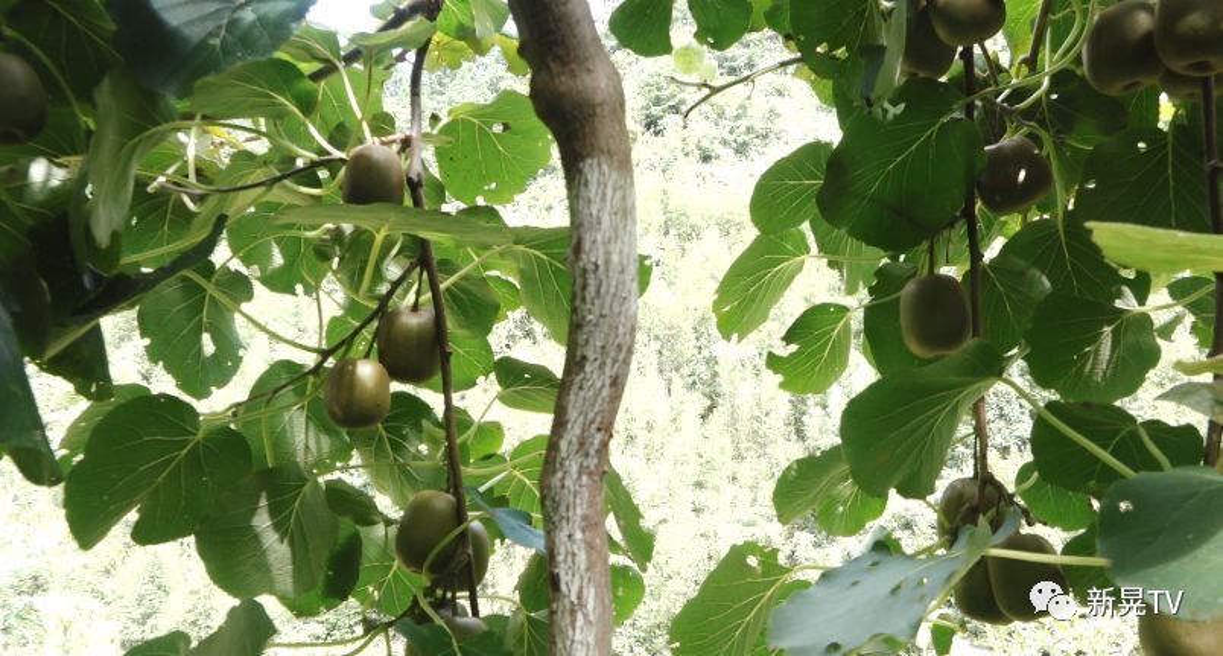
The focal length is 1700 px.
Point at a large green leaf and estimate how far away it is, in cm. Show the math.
Pixel: (151, 471)
Edge pixels: (64, 507), (241, 436)
Apparent size = √((241 − 64)² + (507 − 436)²) = 191 px
True size ≈ 14.0 cm
Depth = focal length × true size / apparent size = 1700 × 14.0 / 191 = 124.6 cm
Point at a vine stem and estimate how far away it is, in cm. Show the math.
Pixel: (440, 321)
Edge pixels: (417, 52), (472, 614)
Apparent size = √((472 − 417)² + (614 − 52)²) = 565 px
True size ≈ 42.3 cm
Depth = focal length × true size / apparent size = 1700 × 42.3 / 565 = 127.3 cm
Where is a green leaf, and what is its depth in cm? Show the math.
Pixel: (400, 224)
Edge pixels: (279, 215), (507, 233)
Apparent size = √((507 − 279)² + (233 − 215)²) = 229 px
True size ≈ 14.7 cm
Depth = focal length × true size / apparent size = 1700 × 14.7 / 229 = 109.1 cm
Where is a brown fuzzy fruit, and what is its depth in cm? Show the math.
Pixel: (934, 315)
Edge pixels: (931, 276), (936, 356)
Apparent size = √((936 − 931)² + (356 − 276)²) = 80 px
True size ≈ 5.9 cm
Depth = focal length × true size / apparent size = 1700 × 5.9 / 80 = 125.4 cm
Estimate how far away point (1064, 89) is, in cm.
132.2
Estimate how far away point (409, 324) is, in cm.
127.4
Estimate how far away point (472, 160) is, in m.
1.63
